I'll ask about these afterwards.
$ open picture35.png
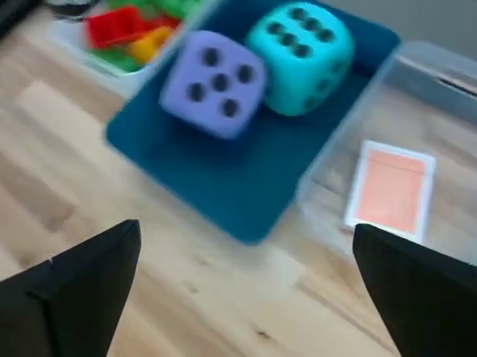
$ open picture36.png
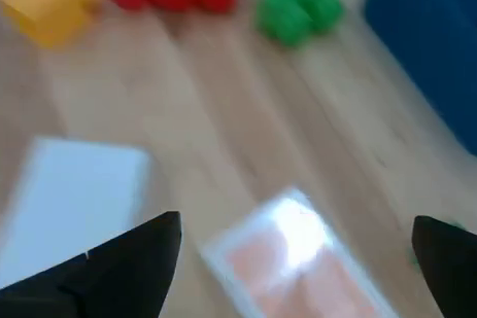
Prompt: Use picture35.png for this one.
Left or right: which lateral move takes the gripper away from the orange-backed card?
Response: Left.

